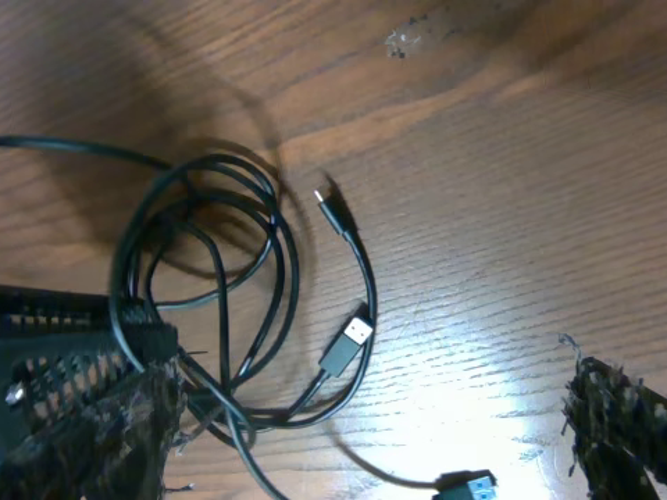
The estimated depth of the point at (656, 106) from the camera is 19.4 centimetres.
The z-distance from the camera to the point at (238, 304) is 28.2 centimetres.
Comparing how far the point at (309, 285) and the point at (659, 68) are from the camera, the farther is the point at (309, 285).
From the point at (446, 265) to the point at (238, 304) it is 12.9 centimetres.
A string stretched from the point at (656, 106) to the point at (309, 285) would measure 19.5 centimetres.
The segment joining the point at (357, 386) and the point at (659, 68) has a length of 22.0 centimetres.
